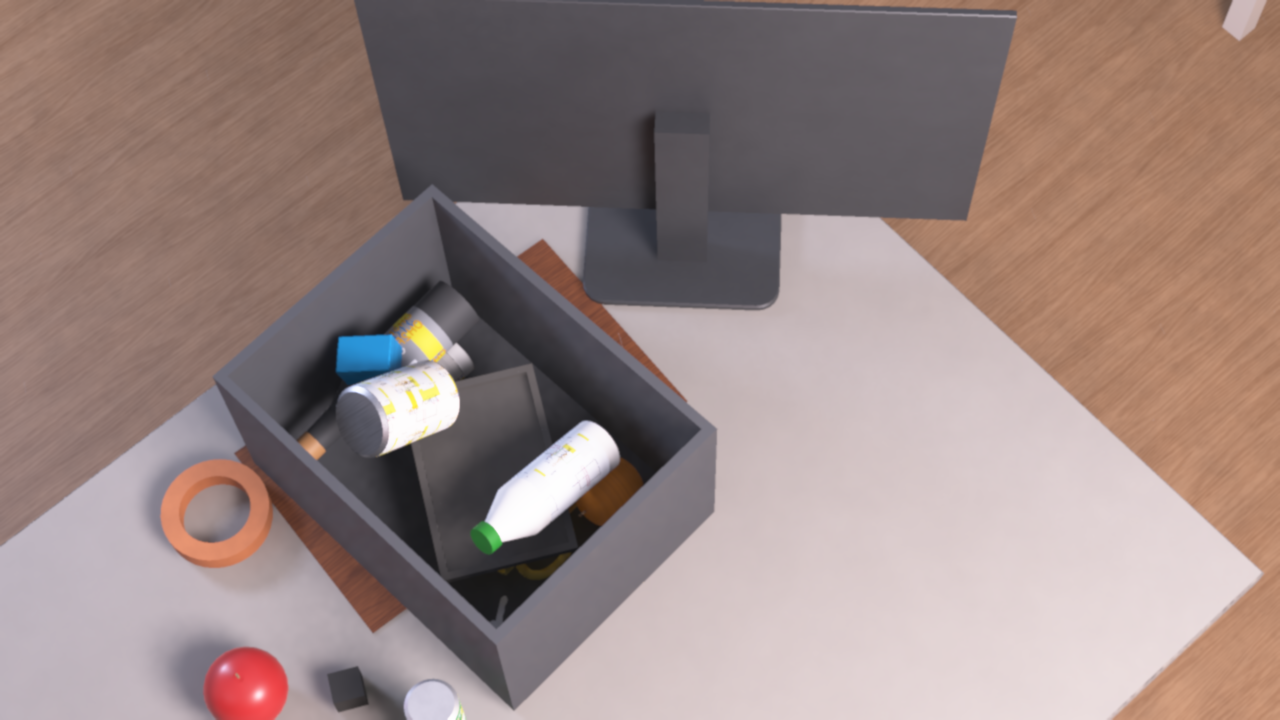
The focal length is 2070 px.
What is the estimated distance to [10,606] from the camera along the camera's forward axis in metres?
2.172

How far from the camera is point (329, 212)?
306.3 cm

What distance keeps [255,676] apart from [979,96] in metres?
0.918

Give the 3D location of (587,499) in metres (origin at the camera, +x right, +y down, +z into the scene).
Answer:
(-0.053, 0.142, 2.105)

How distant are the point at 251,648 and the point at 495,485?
0.967 ft

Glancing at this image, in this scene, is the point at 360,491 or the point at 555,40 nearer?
the point at 555,40

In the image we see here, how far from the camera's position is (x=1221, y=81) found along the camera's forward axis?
3131mm

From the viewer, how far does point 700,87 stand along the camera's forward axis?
2.047 metres

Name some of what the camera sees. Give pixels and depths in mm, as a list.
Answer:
- monitor [688,123]: 2082 mm
- can [397,408]: 2042 mm

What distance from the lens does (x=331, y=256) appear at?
303.1 centimetres

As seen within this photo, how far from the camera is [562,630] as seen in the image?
2.051 m

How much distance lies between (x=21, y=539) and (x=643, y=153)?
77.9 centimetres

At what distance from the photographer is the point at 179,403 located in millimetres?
2934

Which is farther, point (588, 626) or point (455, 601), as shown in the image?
point (588, 626)

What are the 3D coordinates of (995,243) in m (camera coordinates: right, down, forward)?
(0.519, -0.170, 3.018)

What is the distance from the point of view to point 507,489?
2.016 metres

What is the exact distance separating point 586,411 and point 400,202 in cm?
91.7
